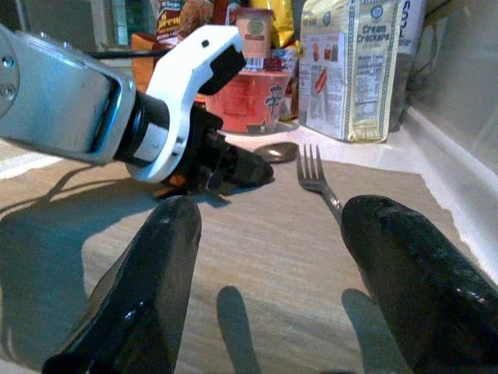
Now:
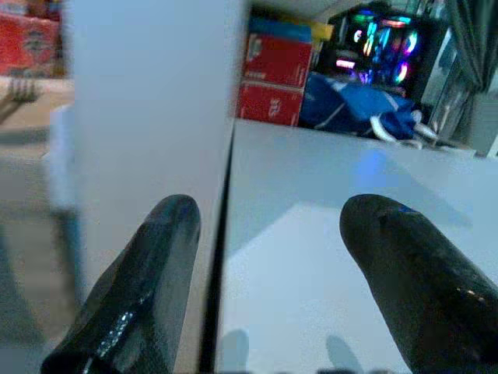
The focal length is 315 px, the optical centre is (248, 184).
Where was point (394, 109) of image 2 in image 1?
out of view
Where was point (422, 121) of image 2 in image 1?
out of view
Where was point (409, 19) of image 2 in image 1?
out of view
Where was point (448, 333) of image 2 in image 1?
on the gripper
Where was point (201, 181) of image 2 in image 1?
out of view
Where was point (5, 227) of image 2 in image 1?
out of view
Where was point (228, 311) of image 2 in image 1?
out of view
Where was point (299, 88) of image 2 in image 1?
out of view
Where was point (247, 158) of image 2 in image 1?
out of view
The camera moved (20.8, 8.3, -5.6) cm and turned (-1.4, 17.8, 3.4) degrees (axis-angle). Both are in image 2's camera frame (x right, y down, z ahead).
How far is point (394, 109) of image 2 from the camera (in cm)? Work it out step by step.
Match in image 1: out of view, so can't triangulate
Estimated depth ≈ 90.4 cm
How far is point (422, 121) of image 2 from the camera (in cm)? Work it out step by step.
Match in image 1: out of view, so can't triangulate
Estimated depth ≈ 107.2 cm
